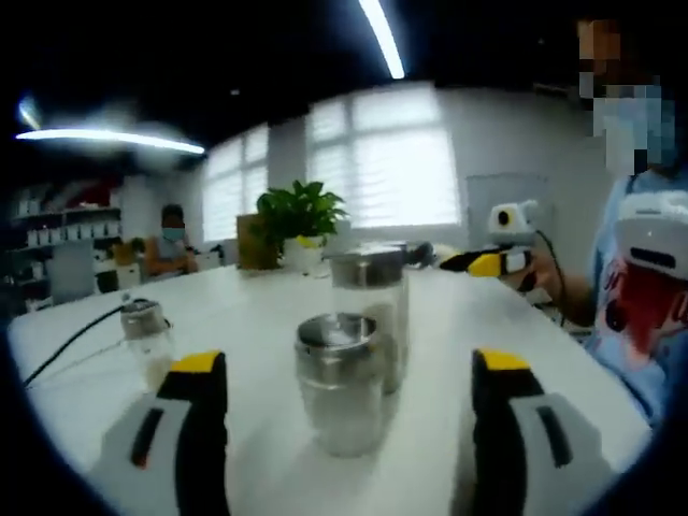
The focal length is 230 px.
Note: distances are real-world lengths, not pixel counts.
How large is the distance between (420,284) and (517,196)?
1.836m

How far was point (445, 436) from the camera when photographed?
0.104 meters

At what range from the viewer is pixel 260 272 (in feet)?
2.798

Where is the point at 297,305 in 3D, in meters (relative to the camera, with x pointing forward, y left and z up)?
(0.425, 0.105, -0.100)

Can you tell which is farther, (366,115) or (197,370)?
(366,115)

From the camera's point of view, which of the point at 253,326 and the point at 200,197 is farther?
the point at 200,197

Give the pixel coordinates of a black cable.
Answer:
[71, 339]

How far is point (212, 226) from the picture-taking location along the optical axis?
346.0cm

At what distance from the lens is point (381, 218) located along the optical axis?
2.395 metres

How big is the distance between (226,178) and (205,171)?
2.563 ft

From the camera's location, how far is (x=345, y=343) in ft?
0.320

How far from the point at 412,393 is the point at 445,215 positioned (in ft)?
7.404

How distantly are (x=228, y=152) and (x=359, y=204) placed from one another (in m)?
2.642

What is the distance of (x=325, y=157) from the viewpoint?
8.403ft

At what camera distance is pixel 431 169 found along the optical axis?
214.2 centimetres

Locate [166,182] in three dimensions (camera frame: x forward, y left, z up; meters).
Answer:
(3.690, 4.290, 1.698)

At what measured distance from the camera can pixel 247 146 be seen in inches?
118.44

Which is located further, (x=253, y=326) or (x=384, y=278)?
(x=253, y=326)
